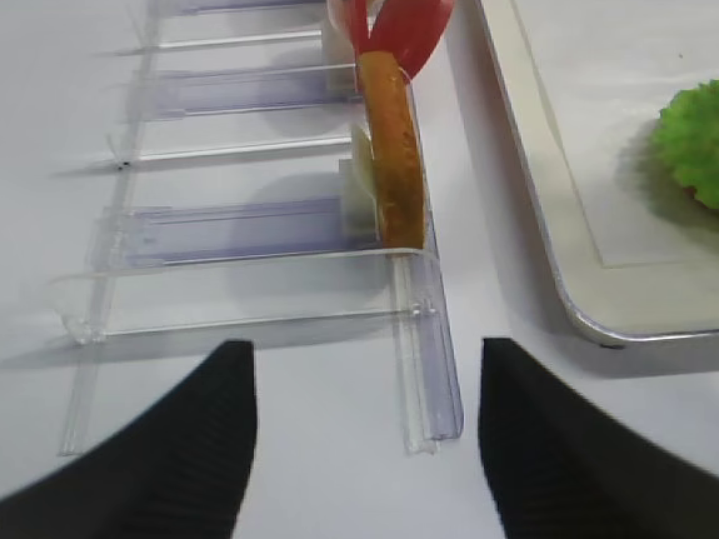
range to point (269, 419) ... 12 inches.
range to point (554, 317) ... 13 inches.
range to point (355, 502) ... 11 inches.
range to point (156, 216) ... 14 inches.
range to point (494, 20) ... 17 inches.
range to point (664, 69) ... 16 inches.
